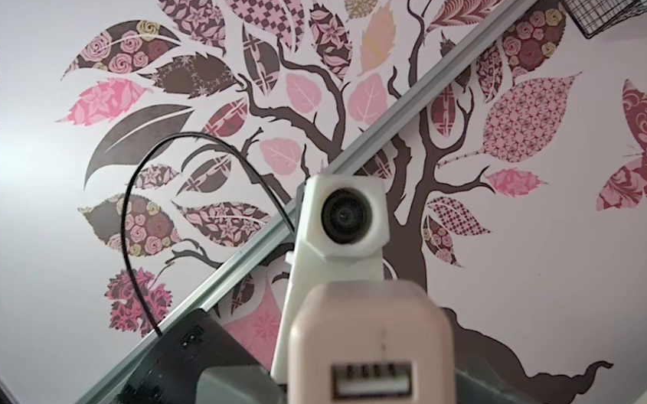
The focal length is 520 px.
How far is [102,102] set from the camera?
2.339 feet

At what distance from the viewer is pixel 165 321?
707 millimetres

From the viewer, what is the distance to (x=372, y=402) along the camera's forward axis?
7.9 cm

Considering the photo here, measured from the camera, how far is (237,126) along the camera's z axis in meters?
0.70

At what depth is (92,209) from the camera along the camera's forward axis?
2.354 feet

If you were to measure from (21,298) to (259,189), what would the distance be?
1.080ft

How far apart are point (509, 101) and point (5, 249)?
0.69 metres

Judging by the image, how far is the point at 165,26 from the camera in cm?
70.6

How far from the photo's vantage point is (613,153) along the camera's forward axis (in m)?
0.68

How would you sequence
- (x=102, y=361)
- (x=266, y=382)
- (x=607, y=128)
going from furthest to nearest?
(x=102, y=361), (x=607, y=128), (x=266, y=382)

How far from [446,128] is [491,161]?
0.08 m

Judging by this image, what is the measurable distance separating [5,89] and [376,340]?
2.577ft

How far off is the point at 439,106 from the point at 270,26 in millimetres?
253

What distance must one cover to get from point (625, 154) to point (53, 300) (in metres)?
0.79

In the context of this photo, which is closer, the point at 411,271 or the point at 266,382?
the point at 266,382

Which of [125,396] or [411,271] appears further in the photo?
[411,271]

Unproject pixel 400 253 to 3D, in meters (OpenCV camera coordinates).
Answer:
(0.107, 0.062, 0.697)

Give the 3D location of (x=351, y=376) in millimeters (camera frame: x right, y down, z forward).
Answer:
(5, 24, 81)

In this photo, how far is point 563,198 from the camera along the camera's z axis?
0.68 m

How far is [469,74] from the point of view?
685 mm

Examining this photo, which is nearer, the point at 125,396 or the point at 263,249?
the point at 125,396

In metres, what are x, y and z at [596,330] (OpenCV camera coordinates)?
(0.371, 0.160, 0.683)

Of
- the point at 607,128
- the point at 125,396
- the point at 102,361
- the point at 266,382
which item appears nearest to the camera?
the point at 266,382
